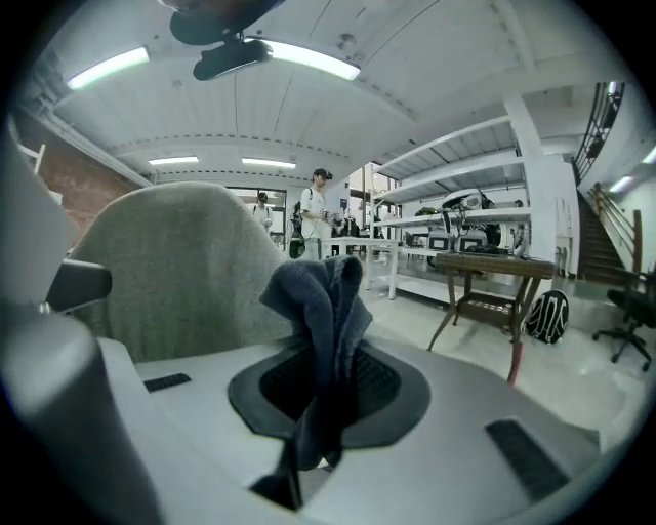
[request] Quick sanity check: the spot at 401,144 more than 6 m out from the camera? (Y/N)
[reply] N
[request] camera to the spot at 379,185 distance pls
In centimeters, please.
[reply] It's roughly 659.6 cm from the lens.
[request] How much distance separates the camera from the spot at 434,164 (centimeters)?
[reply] It's roughly 175.1 cm from the lens.
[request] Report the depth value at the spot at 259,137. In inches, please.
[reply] Somewhere near 99.4 in.
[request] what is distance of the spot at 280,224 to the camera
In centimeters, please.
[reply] 507.0 cm.
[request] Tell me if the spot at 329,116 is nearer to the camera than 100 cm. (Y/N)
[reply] N
